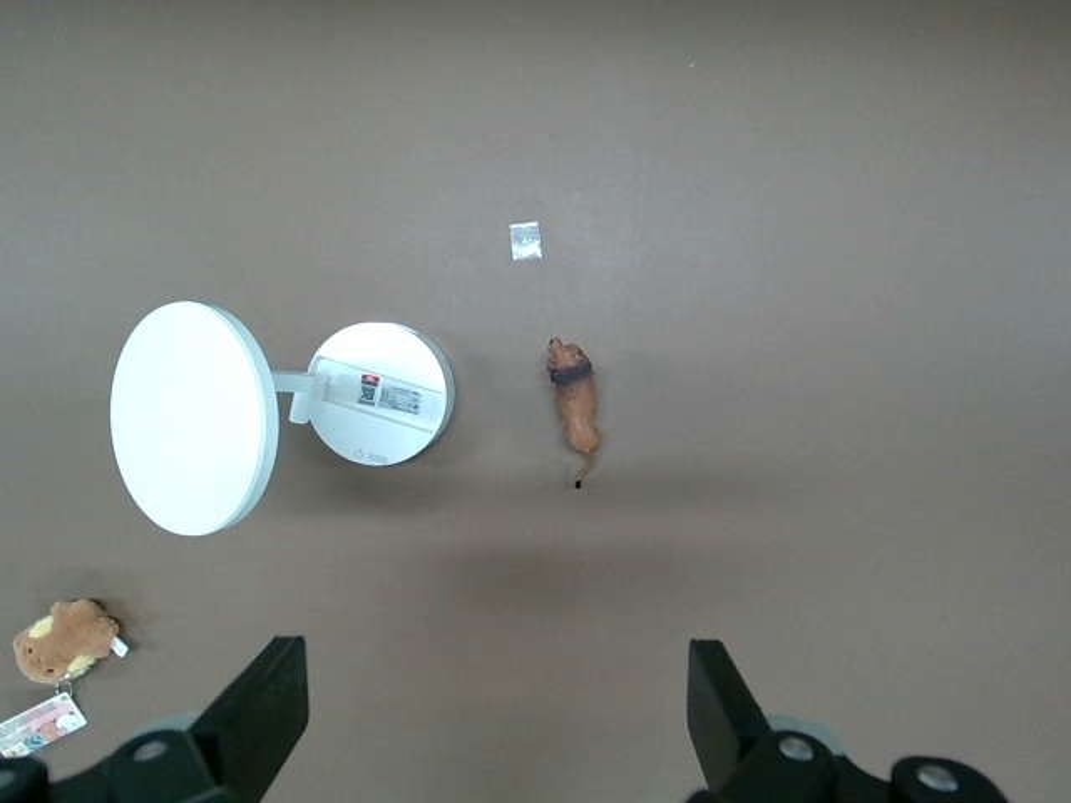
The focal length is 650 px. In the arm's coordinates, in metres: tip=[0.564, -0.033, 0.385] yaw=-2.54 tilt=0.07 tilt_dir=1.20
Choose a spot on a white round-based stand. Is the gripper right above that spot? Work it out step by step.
White round-based stand: at (382, 395)
Where the gripper would land: (554, 424)
Error right in the image ≈ -0.138 m
Error up in the image ≈ 0.030 m
Image right, in the arm's axes = (cos(yaw), sin(yaw)) = (cos(-2.54), sin(-2.54)) = (-0.824, -0.566)
Image up, in the arm's axes = (-sin(yaw), cos(yaw)) = (0.566, -0.824)
Move = error right × image right + error up × image up = -0.138 × (-0.824, -0.566) + 0.030 × (0.566, -0.824) = (0.131, 0.053) m
Goal = tip + move = (0.564, -0.033) + (0.131, 0.053) = (0.695, 0.020) m
Length of the move = √(0.131² + 0.053²) = 0.141 m
Lined up (within 0.02 m)? 0.141 ≥ 0.02, so no
